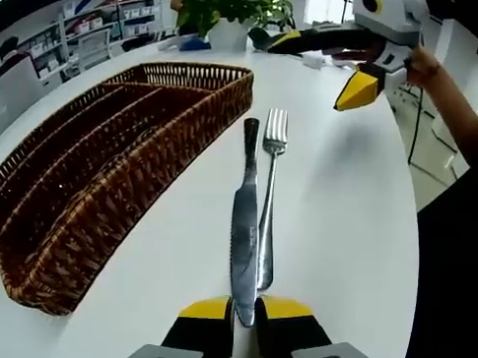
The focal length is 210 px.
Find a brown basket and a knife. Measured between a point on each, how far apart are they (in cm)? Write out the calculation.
Brown basket: pixel (74, 188), depth ~ 15.7 cm
Knife: pixel (244, 230), depth ~ 14.8 cm
Offset in the image plane ~ 16.8 cm
Depth offset = 15.7 - 14.8 = 0.9 cm
Total distance = sqrt(offset in the image plane**2 + depth offset**2) = sqrt(16.8**2 + 0.9**2) = 16.8 cm
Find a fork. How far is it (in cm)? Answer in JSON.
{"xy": [275, 139], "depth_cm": 21.3}
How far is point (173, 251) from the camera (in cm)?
14.1
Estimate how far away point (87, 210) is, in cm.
10.3
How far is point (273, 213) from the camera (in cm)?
16.3
